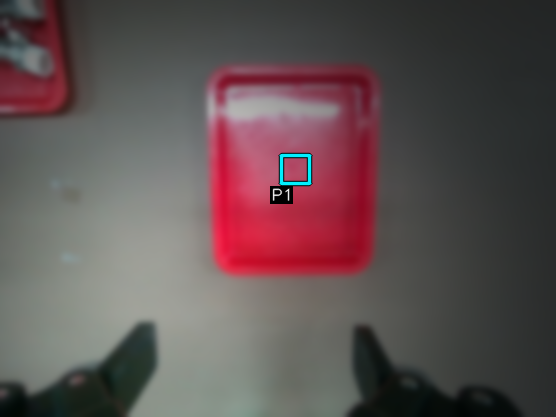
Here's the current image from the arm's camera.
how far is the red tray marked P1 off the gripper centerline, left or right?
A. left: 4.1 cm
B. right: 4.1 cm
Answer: B
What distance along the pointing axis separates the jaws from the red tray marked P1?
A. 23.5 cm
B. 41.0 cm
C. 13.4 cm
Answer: B
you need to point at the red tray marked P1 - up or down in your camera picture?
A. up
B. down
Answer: A
